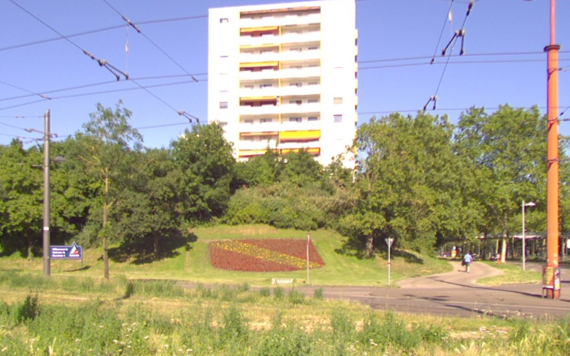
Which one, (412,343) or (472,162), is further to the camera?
(472,162)

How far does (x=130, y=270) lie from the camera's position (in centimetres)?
4487

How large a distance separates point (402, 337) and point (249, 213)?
45.6m

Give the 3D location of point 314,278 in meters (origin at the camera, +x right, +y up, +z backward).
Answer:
(2.05, -6.83, -40.59)

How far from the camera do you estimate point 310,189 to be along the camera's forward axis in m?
59.8

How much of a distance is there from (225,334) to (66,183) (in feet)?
159

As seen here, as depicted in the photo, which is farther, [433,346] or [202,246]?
[202,246]

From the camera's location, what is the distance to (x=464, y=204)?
3223 inches

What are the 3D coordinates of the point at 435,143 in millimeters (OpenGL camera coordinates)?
(19730, 4274, -79420)

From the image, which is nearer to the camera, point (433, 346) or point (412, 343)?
point (412, 343)

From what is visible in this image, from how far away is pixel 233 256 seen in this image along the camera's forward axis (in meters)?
46.3

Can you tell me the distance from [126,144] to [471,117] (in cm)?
5962

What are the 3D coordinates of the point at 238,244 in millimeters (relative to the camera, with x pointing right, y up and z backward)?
(-4072, -5552, -49683)

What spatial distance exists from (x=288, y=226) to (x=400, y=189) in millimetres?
11160

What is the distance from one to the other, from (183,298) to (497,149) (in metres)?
64.1

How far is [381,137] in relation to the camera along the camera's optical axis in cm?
4715

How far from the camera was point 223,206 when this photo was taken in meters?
53.3

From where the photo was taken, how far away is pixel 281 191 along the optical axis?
56922 millimetres

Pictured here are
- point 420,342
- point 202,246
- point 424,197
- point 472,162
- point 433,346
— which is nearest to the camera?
point 420,342

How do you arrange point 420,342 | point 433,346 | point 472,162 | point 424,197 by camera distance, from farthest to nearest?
point 472,162
point 424,197
point 433,346
point 420,342

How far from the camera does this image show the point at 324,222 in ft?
177

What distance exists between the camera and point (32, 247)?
177 feet

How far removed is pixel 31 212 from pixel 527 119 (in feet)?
183
